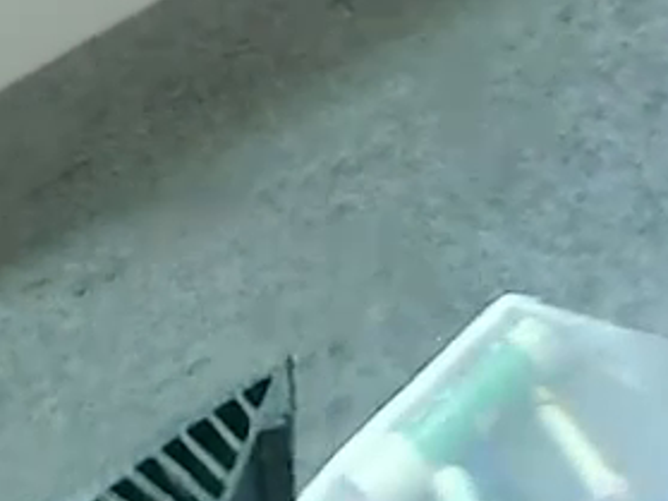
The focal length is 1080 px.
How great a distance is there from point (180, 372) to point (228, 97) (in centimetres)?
14.9

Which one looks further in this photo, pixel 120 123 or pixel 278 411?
pixel 120 123

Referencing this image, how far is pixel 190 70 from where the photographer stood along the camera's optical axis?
0.52 metres

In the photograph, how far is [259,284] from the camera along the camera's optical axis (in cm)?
43.1

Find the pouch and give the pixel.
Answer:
(590, 372)

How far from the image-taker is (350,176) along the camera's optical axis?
45.8 cm

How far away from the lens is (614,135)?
17.58 inches

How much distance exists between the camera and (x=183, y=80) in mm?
516

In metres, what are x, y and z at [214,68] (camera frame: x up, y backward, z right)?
(0.088, -0.518, -0.058)

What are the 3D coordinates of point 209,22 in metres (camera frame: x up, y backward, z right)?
(0.114, -0.540, -0.062)

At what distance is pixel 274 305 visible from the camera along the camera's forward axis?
1.389ft

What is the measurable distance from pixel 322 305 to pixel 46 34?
20.9 centimetres

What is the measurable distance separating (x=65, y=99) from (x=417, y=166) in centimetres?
18.3

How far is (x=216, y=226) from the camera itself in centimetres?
45.6

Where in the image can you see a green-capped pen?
(468, 423)

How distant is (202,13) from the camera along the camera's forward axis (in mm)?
546

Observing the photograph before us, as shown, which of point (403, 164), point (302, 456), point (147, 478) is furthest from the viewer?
point (403, 164)

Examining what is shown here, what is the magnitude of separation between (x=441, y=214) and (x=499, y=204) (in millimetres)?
23
